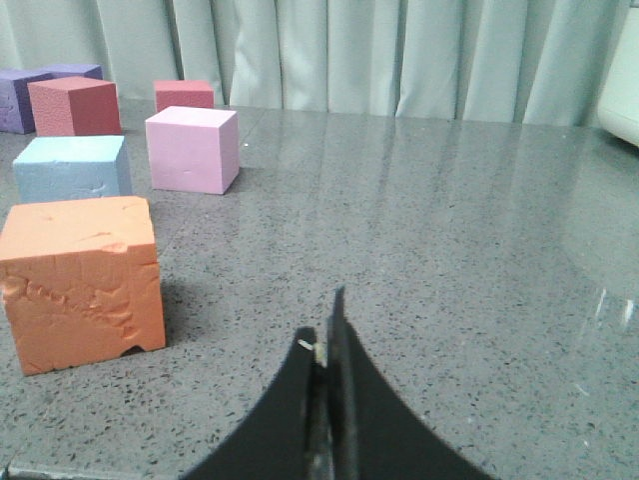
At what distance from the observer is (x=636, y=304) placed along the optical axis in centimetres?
30.4

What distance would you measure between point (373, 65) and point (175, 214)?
1.468ft

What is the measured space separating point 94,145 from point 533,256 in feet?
1.05

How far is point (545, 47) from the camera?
2.265 ft

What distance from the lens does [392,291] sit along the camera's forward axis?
0.991 feet

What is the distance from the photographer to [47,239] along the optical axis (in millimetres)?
217

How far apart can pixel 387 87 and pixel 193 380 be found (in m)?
0.60

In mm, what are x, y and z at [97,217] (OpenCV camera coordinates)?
(-106, -5, 240)

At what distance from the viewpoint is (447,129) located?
684 millimetres

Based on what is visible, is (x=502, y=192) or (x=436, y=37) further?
(x=436, y=37)

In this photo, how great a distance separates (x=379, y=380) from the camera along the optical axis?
3.43 inches

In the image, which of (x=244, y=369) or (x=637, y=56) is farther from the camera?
(x=637, y=56)

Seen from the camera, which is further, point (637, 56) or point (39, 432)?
point (637, 56)

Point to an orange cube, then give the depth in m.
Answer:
(81, 280), 0.215 m

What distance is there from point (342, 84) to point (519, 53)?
0.25 m

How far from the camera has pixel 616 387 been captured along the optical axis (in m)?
0.24

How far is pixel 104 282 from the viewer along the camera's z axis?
0.720ft

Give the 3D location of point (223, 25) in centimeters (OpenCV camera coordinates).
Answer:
(-13.5, -29.4, 71.8)
